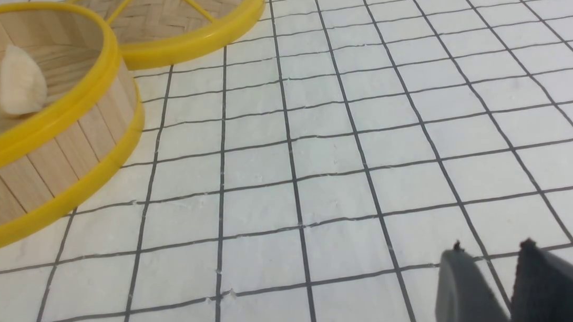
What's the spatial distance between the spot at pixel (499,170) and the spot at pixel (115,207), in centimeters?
Estimated: 24.7 centimeters.
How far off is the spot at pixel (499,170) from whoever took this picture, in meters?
It's about 0.296 meters away.
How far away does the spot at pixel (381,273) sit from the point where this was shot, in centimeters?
The spot at pixel (381,273) sits about 25.2 centimeters away.
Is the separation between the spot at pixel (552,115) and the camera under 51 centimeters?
yes
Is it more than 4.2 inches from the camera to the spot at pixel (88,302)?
yes
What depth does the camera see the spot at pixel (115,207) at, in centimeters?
Roughly 31.7 centimeters.
